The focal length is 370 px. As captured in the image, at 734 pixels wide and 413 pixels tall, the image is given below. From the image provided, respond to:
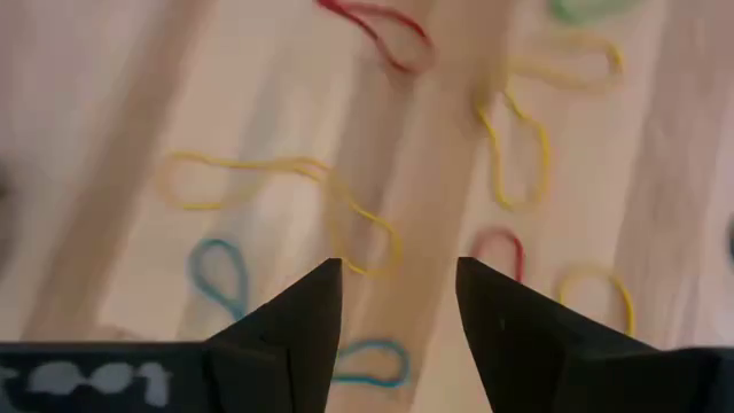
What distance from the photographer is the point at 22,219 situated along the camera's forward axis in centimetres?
20.1

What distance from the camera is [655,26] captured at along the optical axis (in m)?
0.223

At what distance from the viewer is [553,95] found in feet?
0.710

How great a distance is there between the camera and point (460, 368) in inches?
7.77

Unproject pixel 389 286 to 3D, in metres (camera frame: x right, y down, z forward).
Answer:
(0.011, 0.041, 0.202)

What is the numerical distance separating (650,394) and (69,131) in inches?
10.56

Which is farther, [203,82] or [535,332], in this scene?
[203,82]

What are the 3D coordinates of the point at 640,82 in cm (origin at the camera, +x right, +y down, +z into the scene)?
(16.2, -7.6, 21.9)

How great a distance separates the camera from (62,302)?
0.196 metres

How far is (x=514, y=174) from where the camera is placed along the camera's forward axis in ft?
0.690

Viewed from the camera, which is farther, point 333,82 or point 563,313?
point 333,82

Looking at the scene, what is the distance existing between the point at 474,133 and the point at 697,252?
0.469 feet

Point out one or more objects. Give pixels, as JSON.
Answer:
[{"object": "yellow band", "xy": [357, 230]}]

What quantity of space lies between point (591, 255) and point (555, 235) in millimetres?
23

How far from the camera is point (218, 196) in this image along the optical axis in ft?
0.672

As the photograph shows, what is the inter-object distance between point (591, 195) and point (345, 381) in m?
0.171

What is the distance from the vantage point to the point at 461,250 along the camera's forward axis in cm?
20.5

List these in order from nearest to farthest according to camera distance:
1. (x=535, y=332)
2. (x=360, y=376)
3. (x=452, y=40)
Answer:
(x=535, y=332) → (x=360, y=376) → (x=452, y=40)
